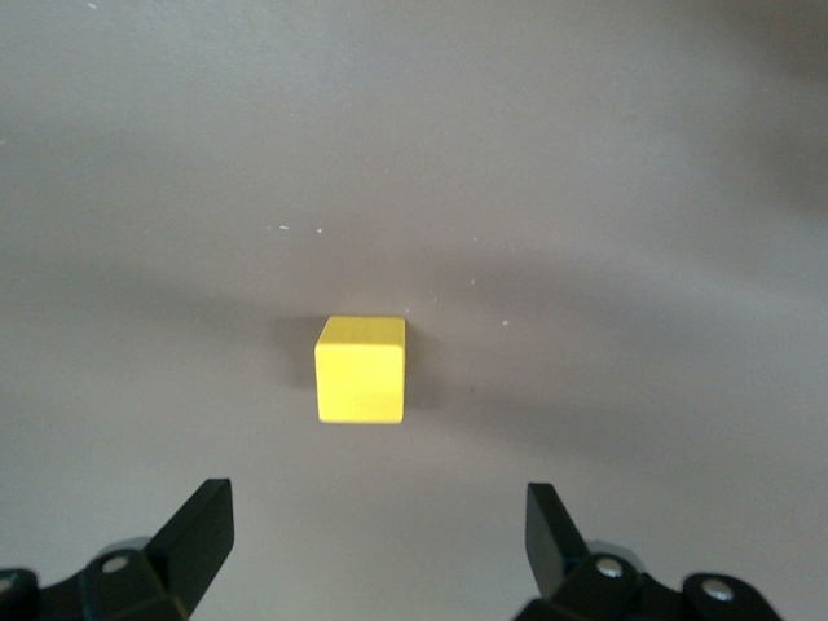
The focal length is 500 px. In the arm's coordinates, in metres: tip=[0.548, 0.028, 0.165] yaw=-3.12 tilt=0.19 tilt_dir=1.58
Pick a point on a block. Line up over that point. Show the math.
Block: at (361, 370)
Going straight down, the gripper lands at: (395, 352)
Error right in the image ≈ -0.019 m
Error up in the image ≈ -0.011 m
Image right, in the arm's axes = (cos(yaw), sin(yaw)) = (cos(-3.12), sin(-3.12)) = (-1.000, -0.022)
Image up, in the arm's axes = (-sin(yaw), cos(yaw)) = (0.022, -1.000)
Move = error right · image right + error up · image up = -0.019 · (-1.000, -0.022) + (-0.011) · (0.022, -1.000) = (0.019, 0.011) m
Target = tip + move = (0.548, 0.028) + (0.019, 0.011) = (0.567, 0.039) m
Distance to move = √(0.019² + 0.011²) = 0.022 m
Lined up already (within 0.02 m)? 0.022 ≥ 0.02, so no
